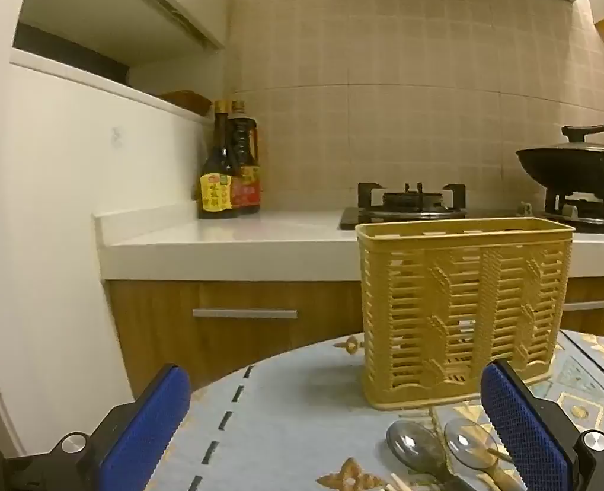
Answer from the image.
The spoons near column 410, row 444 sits 8.3 inches from the camera.
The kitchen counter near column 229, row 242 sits 17.5 inches from the camera.
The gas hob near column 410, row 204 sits 26.6 inches from the camera.
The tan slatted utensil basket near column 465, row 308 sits 9.9 inches from the camera.
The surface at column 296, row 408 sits 11.3 inches from the camera.
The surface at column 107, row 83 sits 18.5 inches from the camera.
